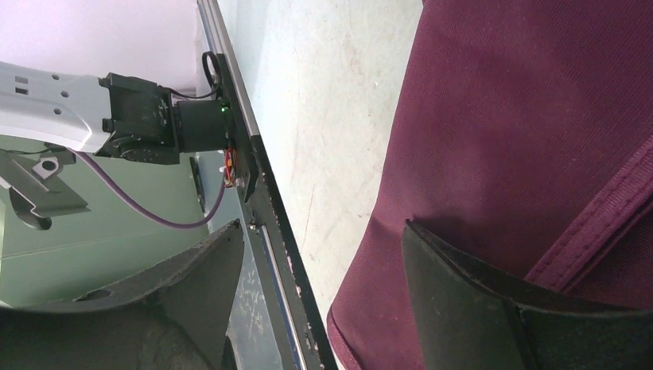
The camera sees the surface at [590, 135] at a depth of 83 mm.
Measured from the camera, the surface at [346, 116] is 194 mm away.
The camera is separated from the surface at [324, 55] by 208 mm.
The surface at [346, 116] and the surface at [448, 13] are 90 mm apart.
In camera coordinates, the surface at [448, 13] has a depth of 110 mm.
Depth-wise, of the surface at [91, 40] and the surface at [355, 102], the nearer is the surface at [355, 102].
